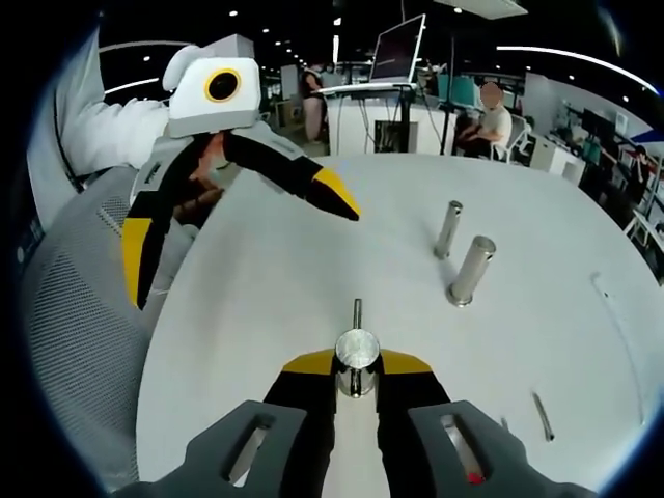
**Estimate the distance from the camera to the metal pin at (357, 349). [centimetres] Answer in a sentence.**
The picture puts the metal pin at (357, 349) at a depth of 9.5 centimetres.

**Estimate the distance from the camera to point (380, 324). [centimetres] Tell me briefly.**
The picture puts point (380, 324) at a depth of 16.7 centimetres.

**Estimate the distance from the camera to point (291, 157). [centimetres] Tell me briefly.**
The picture puts point (291, 157) at a depth of 16.0 centimetres.

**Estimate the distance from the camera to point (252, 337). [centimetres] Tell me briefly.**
The picture puts point (252, 337) at a depth of 15.9 centimetres.

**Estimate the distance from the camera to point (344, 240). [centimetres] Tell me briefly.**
The picture puts point (344, 240) at a depth of 24.5 centimetres.

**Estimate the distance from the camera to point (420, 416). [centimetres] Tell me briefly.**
The picture puts point (420, 416) at a depth of 5.1 centimetres.

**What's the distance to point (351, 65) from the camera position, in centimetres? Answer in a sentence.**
Seen from the camera, point (351, 65) lies at a depth of 337.5 centimetres.

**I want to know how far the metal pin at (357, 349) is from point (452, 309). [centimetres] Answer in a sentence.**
A string stretched from the metal pin at (357, 349) to point (452, 309) would measure 11.6 centimetres.

